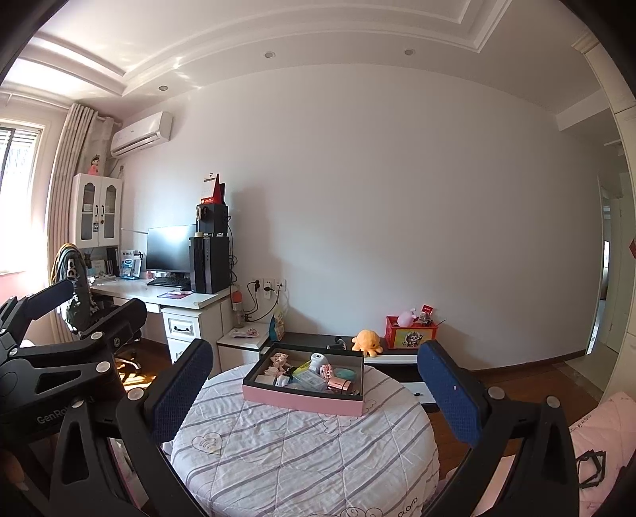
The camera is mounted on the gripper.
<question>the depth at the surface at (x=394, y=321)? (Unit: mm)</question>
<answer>1611 mm or so.</answer>
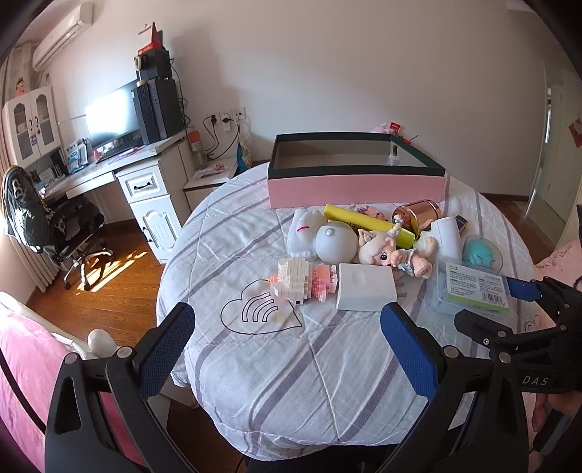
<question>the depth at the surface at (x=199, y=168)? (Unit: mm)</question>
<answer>1342 mm or so.</answer>
